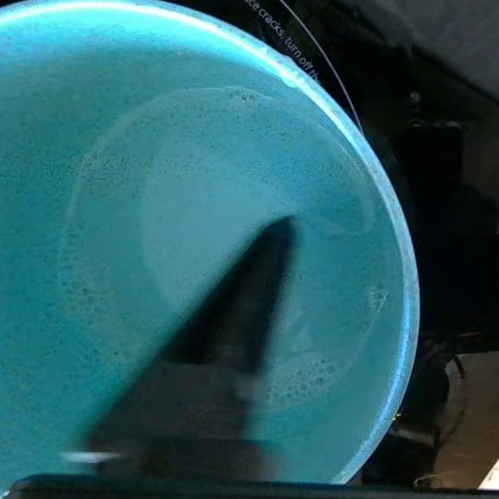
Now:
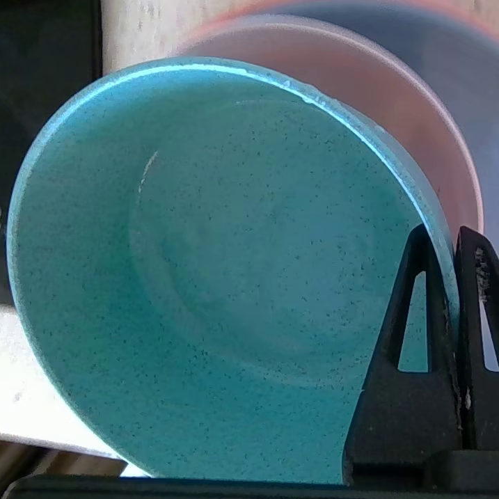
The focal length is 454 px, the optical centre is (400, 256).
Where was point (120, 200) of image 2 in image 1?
out of view
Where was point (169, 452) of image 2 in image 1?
out of view
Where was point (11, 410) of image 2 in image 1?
out of view
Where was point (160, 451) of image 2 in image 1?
out of view
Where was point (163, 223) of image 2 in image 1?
out of view
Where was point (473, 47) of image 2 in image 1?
out of view
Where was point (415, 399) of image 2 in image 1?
on the gripper
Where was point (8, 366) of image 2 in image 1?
out of view
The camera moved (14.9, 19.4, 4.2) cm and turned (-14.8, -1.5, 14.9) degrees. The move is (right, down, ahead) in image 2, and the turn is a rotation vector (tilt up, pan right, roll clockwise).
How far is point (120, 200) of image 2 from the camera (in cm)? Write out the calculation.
In image 1: out of view, so can't triangulate
Depth: about 16.5 cm
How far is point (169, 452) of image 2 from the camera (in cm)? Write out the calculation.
In image 1: out of view, so can't triangulate
Depth: about 15.8 cm
